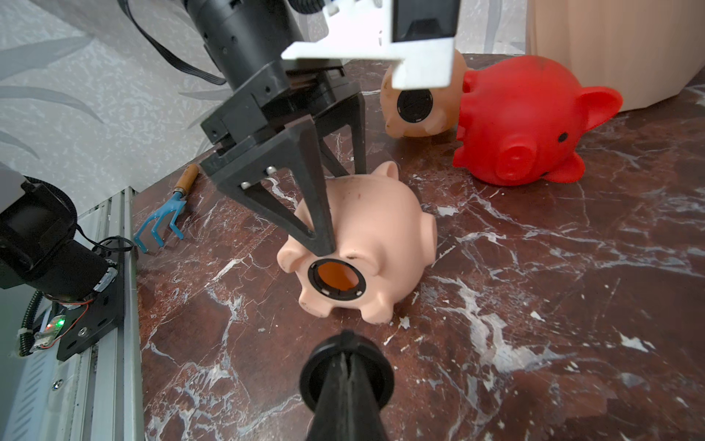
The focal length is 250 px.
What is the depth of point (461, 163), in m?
0.267
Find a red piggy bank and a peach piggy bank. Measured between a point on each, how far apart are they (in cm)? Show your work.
Red piggy bank: pixel (530, 111), depth ≈ 20.4 cm
Peach piggy bank: pixel (363, 278), depth ≈ 16.6 cm
Offset across the image ≈ 18.5 cm
Depth offset = 20.4 - 16.6 = 3.8 cm
Total distance = sqrt(offset across the image^2 + depth offset^2) = sqrt(18.5^2 + 3.8^2) = 18.9 cm
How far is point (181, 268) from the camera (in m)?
0.338
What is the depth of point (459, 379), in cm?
17.3
